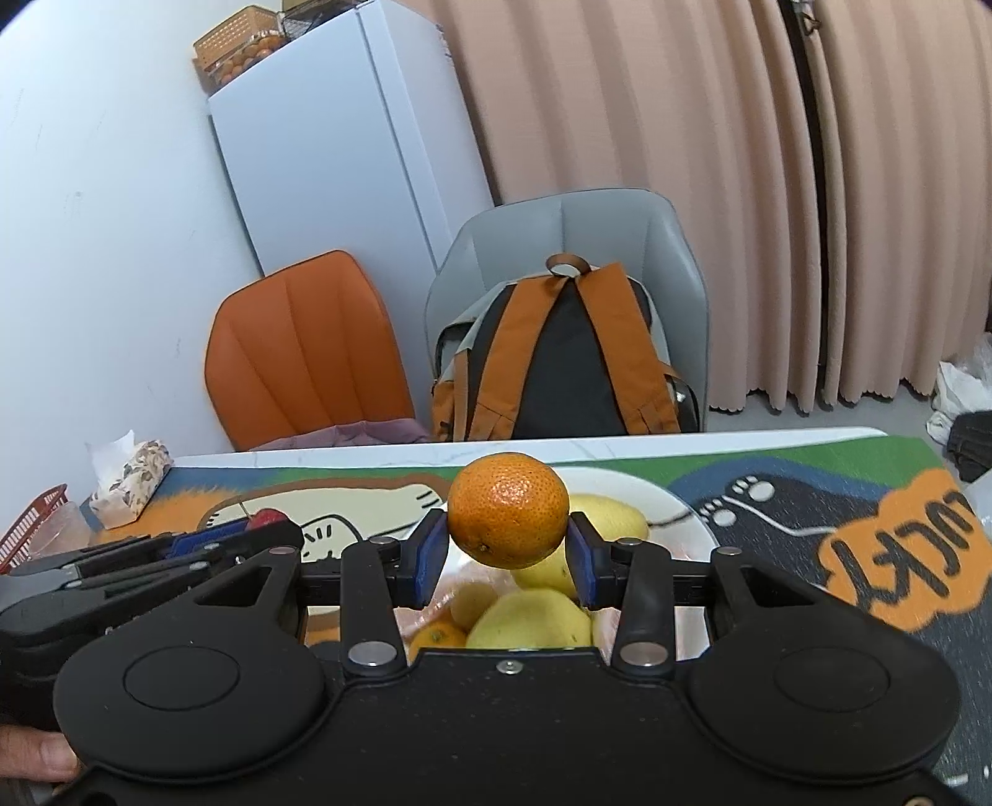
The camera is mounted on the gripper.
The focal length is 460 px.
Q: What's the orange seen at (508, 502)'s width, in centimeters?
A: 3.6 centimeters
Q: How far does the orange seen at (508, 502) lie from the point of view of this shot, in centimeters?
A: 12.9 centimeters
